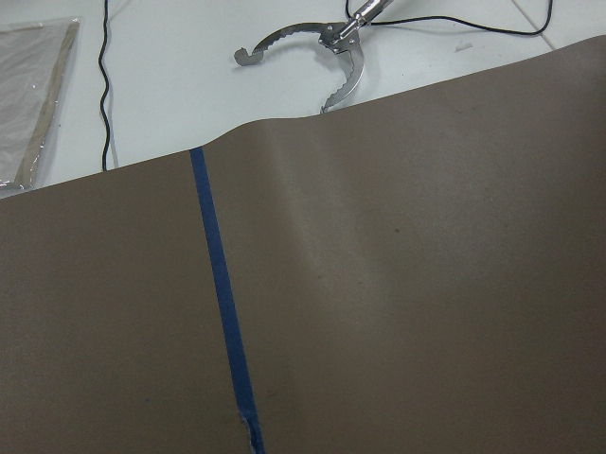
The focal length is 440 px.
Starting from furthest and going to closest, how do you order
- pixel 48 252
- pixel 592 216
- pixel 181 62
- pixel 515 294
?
1. pixel 181 62
2. pixel 48 252
3. pixel 592 216
4. pixel 515 294

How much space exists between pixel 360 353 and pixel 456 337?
0.189ft

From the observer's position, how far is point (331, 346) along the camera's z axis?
10.33 inches

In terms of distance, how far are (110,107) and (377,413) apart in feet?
1.50

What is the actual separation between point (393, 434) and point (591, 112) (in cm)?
27.6

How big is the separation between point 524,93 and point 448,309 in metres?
0.19

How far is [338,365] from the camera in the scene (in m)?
0.26

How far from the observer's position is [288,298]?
0.914 ft

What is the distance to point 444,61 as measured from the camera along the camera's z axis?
51.2 centimetres

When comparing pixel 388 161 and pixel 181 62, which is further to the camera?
pixel 181 62

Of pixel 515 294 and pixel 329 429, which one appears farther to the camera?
pixel 515 294

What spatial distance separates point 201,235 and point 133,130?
256 millimetres

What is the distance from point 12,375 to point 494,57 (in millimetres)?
550

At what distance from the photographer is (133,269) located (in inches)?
11.72

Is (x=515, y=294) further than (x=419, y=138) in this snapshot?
No

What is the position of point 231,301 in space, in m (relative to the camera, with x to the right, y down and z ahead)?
(-0.046, 0.046, 0.281)

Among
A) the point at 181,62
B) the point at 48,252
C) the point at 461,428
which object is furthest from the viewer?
the point at 181,62

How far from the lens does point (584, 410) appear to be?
0.771 ft

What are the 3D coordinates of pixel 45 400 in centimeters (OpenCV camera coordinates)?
(-15.3, 10.2, 26.1)

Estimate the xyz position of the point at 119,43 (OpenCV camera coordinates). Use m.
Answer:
(-0.240, -0.243, 0.574)

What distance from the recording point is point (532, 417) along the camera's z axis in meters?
0.24

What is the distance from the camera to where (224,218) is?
311mm

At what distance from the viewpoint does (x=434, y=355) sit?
255 millimetres
